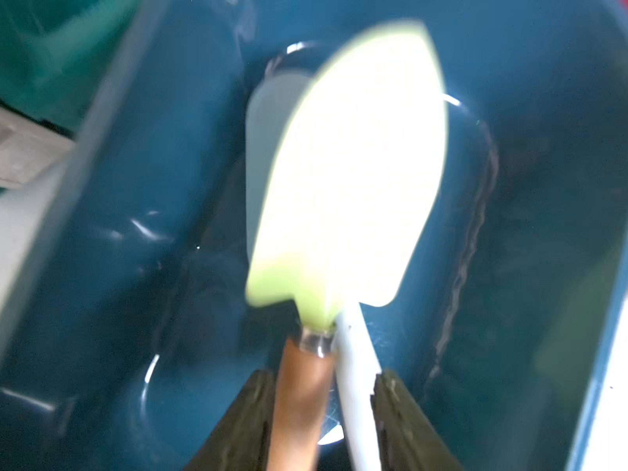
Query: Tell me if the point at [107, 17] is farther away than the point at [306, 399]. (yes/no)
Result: Yes
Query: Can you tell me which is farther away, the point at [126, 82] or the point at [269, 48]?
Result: The point at [269, 48]
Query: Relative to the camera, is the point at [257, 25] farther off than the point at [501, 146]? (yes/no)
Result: No
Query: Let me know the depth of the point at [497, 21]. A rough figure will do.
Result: Around 11 centimetres
